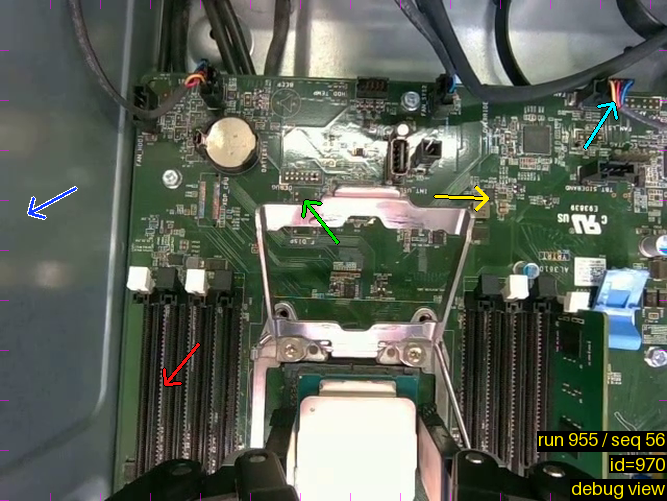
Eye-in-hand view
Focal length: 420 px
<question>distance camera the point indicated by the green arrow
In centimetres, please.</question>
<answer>Approximately 16.5 cm</answer>
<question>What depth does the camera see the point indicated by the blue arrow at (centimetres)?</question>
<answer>Approximately 11.2 cm</answer>
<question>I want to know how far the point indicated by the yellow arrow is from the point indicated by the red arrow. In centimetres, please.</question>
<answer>Approximately 14.5 cm</answer>
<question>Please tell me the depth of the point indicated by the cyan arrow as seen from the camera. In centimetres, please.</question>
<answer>Approximately 15.1 cm</answer>
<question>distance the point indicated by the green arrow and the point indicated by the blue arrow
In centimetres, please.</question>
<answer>Approximately 9.0 cm</answer>
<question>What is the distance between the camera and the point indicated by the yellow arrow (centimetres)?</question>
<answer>Approximately 16.4 cm</answer>
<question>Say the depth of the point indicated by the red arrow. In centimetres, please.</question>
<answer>Approximately 15.9 cm</answer>
